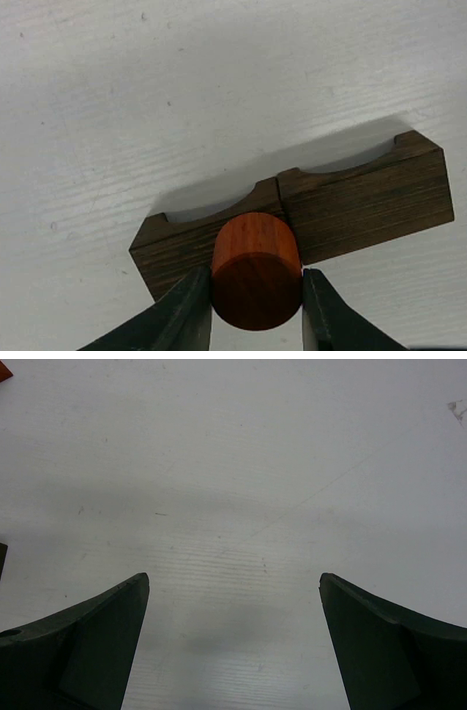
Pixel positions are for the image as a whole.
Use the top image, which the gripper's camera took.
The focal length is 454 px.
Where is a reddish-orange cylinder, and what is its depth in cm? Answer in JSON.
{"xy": [257, 270], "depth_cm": 14.1}
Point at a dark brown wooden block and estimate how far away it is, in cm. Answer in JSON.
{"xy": [364, 192], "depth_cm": 16.5}
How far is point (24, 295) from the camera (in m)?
0.21
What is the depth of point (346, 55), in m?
0.18
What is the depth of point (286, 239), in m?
0.15
